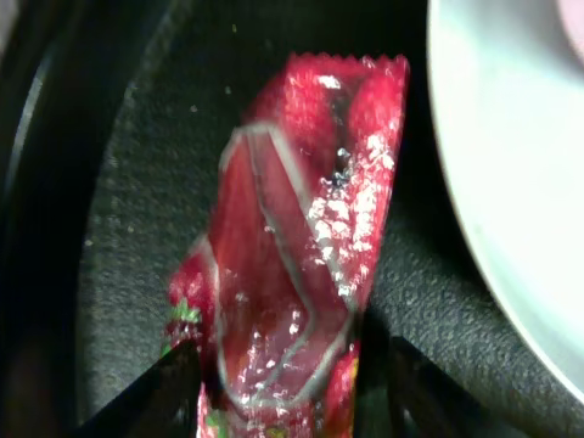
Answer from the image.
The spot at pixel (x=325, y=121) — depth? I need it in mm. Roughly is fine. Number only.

74

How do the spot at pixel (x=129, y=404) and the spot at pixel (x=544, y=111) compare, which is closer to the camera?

spot at pixel (x=129, y=404)

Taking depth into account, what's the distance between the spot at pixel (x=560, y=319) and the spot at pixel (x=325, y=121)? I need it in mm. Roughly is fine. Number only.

68

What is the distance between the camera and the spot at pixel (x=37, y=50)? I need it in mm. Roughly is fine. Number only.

78

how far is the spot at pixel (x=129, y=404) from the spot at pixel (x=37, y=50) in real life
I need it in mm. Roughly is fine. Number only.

70

